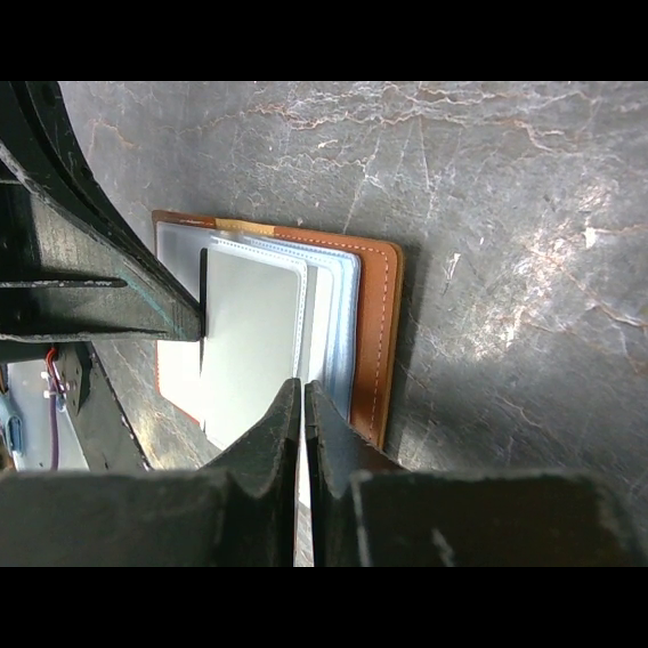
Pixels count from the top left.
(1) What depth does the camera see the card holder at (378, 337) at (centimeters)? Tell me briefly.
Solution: Around 13.3 centimeters.
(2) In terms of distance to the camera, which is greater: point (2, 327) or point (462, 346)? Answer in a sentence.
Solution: Point (2, 327) is the more distant one.
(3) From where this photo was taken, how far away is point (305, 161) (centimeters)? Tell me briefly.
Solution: Depth: 16.1 centimeters.
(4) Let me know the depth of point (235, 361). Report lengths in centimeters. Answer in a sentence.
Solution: That's 18.1 centimeters.
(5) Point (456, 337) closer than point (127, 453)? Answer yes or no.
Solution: Yes
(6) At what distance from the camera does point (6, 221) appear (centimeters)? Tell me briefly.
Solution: Around 16.7 centimeters.
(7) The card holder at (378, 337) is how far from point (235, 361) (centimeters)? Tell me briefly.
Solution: Roughly 7.2 centimeters in a straight line.
